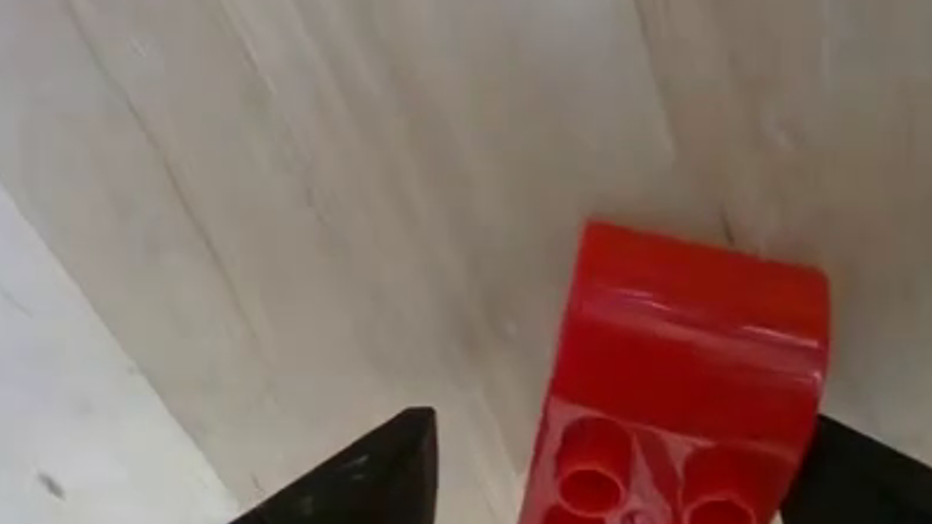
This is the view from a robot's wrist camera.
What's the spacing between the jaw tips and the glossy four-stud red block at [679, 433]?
approx. 21 mm
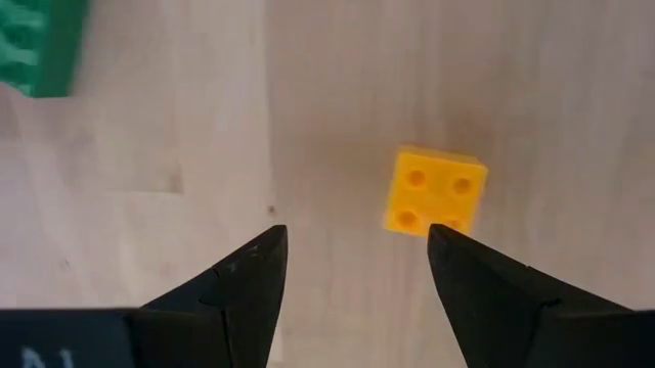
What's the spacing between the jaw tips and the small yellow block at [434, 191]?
approx. 34 mm
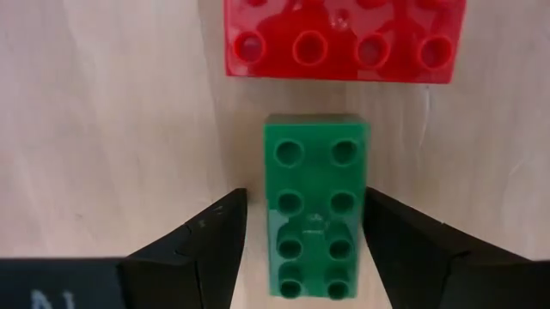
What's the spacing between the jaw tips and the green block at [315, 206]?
approx. 23 mm
